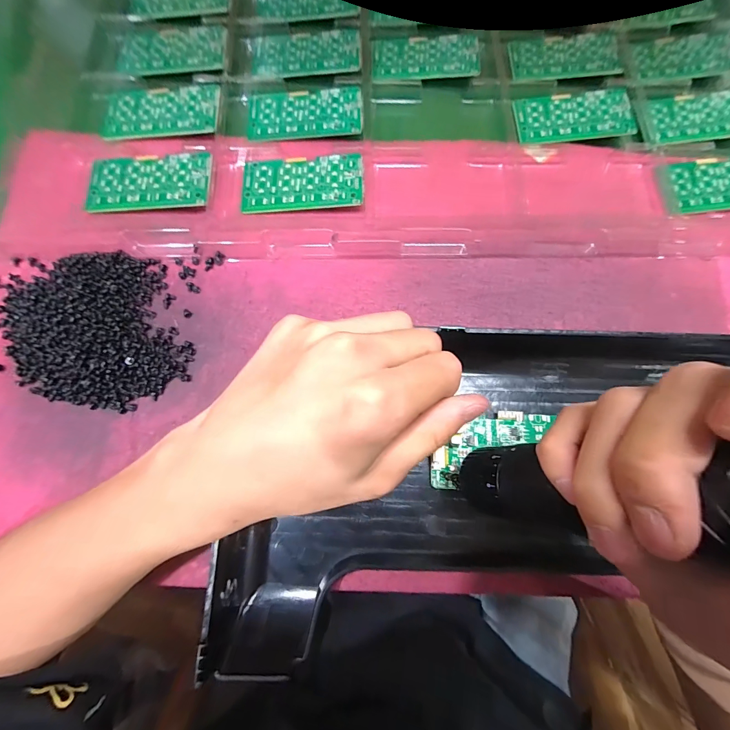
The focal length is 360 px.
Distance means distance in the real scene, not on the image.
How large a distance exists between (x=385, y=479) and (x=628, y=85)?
1.332 feet

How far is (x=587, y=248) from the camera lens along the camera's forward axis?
0.928 feet

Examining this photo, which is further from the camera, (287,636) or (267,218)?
(267,218)

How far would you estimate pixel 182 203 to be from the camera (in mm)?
274

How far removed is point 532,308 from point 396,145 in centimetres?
17.4

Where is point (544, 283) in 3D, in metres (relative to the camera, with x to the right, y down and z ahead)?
(0.137, -0.063, 0.278)

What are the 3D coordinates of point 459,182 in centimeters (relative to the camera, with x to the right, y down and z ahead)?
(7.7, -14.9, 29.6)

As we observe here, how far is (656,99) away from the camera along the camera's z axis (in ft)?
1.044

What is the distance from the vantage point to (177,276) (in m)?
0.271

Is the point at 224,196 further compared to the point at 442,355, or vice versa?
the point at 224,196

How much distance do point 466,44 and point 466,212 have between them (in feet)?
0.561

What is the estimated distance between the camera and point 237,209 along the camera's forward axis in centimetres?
28.5

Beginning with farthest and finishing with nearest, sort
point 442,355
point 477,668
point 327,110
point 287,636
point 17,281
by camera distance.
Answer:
1. point 477,668
2. point 327,110
3. point 17,281
4. point 287,636
5. point 442,355

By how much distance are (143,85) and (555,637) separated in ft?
2.074

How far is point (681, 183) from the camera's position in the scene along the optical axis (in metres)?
0.296

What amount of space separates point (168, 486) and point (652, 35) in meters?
0.527

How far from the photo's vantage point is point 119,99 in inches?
11.95

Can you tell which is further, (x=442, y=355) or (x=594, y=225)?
(x=594, y=225)

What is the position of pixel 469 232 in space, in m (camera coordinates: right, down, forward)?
(0.082, -0.103, 0.283)

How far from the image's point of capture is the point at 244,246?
0.279 meters

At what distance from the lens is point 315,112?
0.303 meters

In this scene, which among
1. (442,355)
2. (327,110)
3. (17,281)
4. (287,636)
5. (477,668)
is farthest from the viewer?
(477,668)

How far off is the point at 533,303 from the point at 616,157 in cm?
15.7
